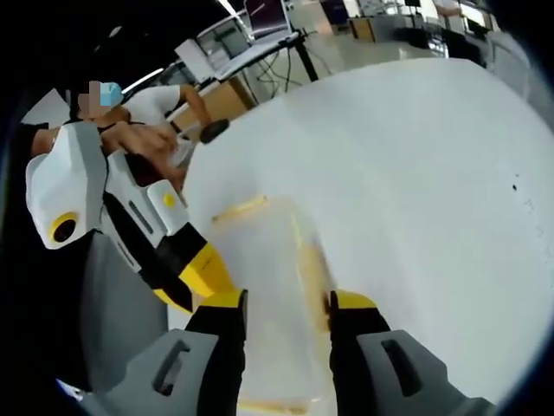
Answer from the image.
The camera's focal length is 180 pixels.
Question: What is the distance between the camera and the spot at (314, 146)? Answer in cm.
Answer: Around 27.8 cm

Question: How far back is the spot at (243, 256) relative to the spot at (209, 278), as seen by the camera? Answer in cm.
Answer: Around 13.2 cm

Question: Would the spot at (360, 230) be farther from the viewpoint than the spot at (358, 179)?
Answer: No

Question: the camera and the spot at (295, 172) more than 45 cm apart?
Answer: No

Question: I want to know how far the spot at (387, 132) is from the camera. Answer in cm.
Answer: Around 23.2 cm

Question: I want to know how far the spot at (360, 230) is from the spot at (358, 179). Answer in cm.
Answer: Around 6.9 cm

